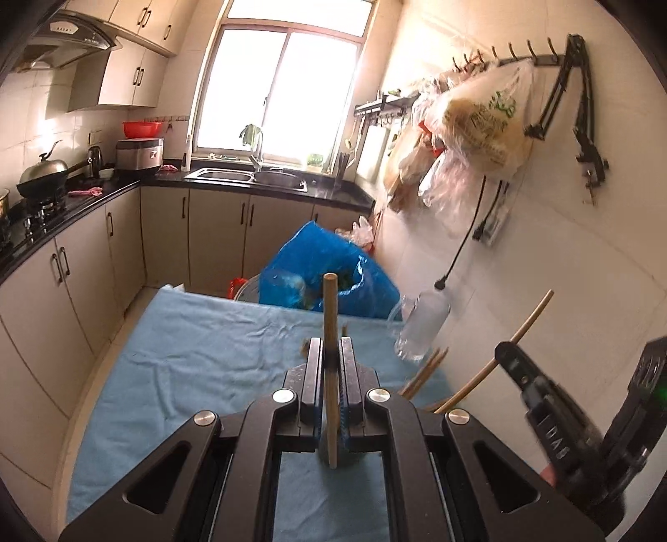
direct distance the point at <292, 379>–the black countertop at pixel <267, 190>: 55 inches
the blue cloth-covered table at pixel <200, 367> depth: 16 inches
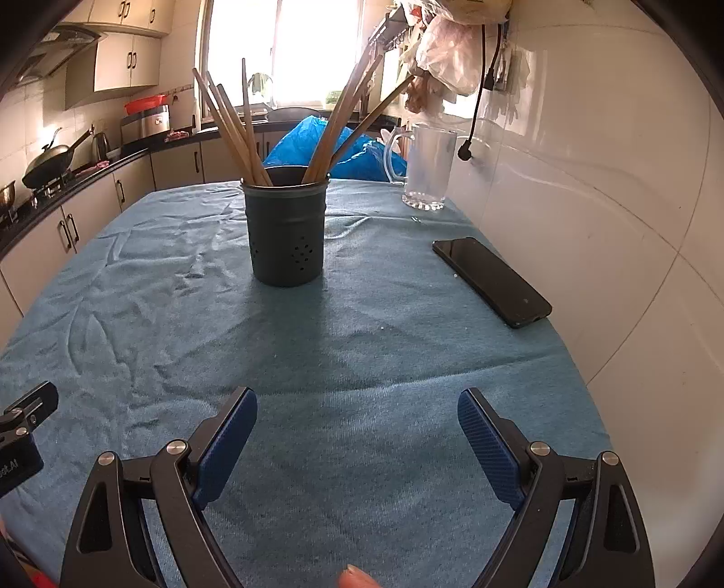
direct distance the black phone at pixel <491, 281>–the dark perforated utensil holder at pixel <288, 231>: 9 inches
the black phone at pixel <491, 281> depth: 11 inches
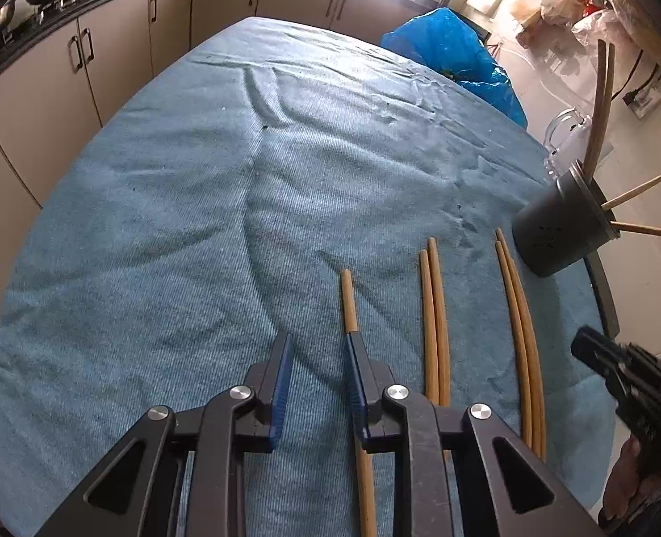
direct distance the point at <244, 335>–the single chopstick at pixel <348, 301>: 2 inches
the single chopstick at pixel <348, 301> depth: 6 inches
